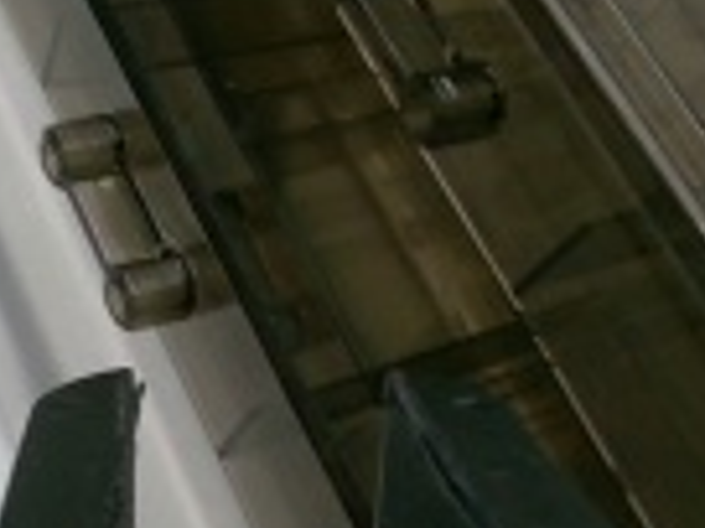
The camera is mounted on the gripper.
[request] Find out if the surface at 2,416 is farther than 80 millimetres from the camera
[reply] Yes
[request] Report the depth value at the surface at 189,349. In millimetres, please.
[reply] The surface at 189,349 sits about 168 millimetres away.
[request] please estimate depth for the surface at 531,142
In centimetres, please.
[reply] Estimated at 15.1 centimetres.
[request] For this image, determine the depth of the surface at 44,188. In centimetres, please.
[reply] It's roughly 22.5 centimetres from the lens.
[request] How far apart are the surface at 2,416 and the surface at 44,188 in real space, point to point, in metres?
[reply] The distance is about 0.052 metres.
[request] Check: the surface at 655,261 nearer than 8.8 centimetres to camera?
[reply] No
